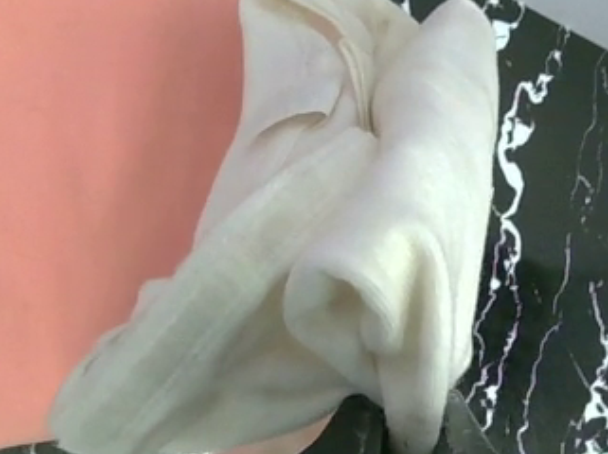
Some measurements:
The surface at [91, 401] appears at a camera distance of 0.127 m.
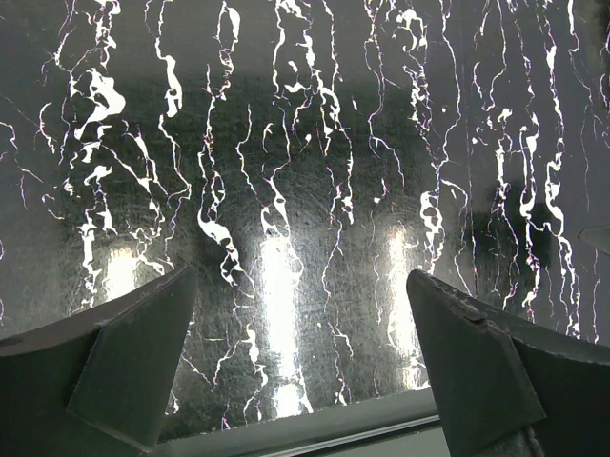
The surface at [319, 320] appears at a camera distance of 0.349 m.
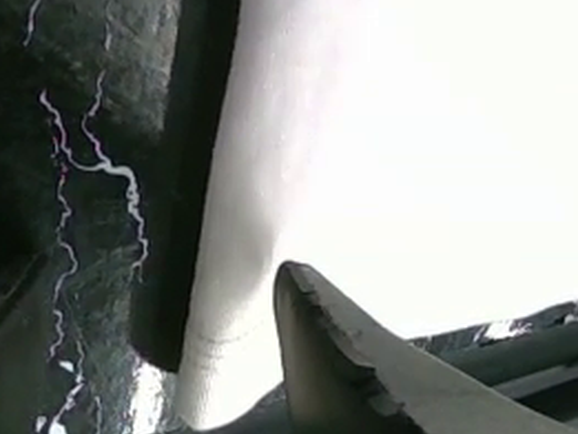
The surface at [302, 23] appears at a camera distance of 0.138 m.
